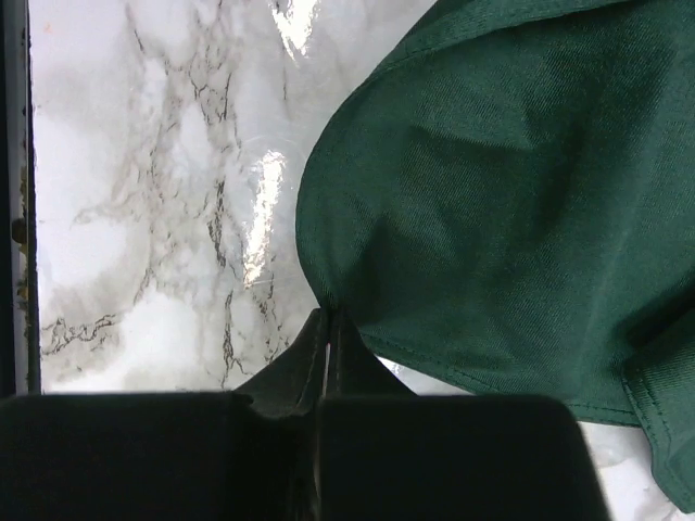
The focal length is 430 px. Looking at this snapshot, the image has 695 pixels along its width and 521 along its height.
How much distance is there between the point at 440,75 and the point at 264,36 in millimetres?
52

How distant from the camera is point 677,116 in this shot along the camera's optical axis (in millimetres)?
114

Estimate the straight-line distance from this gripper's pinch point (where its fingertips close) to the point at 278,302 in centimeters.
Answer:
2.1

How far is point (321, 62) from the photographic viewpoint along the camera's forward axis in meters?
0.12

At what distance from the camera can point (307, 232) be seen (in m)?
0.14

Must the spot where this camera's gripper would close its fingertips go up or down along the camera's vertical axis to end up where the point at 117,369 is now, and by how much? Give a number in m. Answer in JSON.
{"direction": "down", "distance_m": 0.025}

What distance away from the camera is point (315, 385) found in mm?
84

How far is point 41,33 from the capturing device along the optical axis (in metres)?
0.13

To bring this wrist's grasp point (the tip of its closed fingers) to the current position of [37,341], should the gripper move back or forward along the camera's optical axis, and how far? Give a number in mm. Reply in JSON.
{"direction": "forward", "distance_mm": 27}

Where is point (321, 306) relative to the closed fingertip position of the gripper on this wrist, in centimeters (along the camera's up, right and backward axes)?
(0.4, -0.4, 0.0)

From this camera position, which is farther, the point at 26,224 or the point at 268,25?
the point at 26,224

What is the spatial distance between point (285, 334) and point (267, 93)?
0.08 metres

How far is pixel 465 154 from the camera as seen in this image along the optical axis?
0.432 ft

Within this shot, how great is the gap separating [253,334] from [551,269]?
10.6 cm

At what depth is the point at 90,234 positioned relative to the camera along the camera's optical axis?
0.15m

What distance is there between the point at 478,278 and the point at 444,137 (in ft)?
0.15

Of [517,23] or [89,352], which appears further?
[89,352]

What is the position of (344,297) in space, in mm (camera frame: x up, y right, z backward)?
(-12, -2, -150)

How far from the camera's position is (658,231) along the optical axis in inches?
5.03

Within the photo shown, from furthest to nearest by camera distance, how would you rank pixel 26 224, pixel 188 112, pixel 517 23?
1. pixel 26 224
2. pixel 188 112
3. pixel 517 23

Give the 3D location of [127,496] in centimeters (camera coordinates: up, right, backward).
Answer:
(-1.6, -1.6, -2.9)

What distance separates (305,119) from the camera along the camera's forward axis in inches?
5.12

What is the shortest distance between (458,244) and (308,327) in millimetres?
55

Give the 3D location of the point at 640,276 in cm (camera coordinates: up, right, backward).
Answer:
(-0.4, 9.2, -13.4)

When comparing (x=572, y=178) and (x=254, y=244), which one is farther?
(x=254, y=244)

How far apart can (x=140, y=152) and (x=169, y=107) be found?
0.061 ft

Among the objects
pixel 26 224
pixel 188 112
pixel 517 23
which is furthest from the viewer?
pixel 26 224
